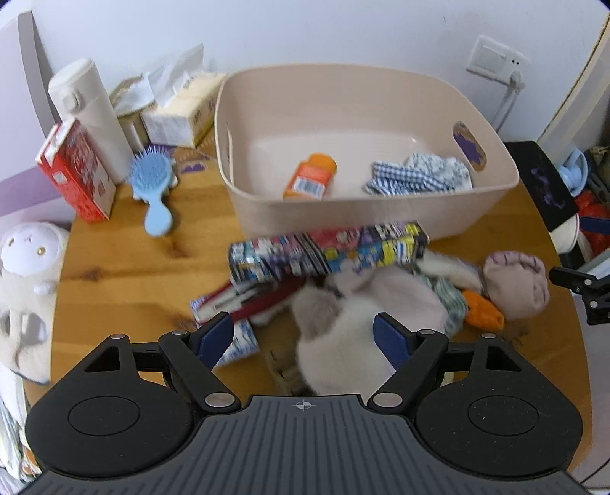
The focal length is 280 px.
1. The spot at x=244, y=342 to the spot at x=206, y=80, how far? Use m.
0.357
2. Which one is deeper in the image, the spot at x=206, y=80 or the spot at x=270, y=205?
spot at x=206, y=80
3. The spot at x=270, y=205 and the spot at x=453, y=193: distance? Use m.
0.144
4. Distance between the spot at x=327, y=181 and the spot at x=108, y=230 please
Use m.
0.278
5. From where this photo was taken, how far away is the spot at x=108, y=230? Use m.
0.301
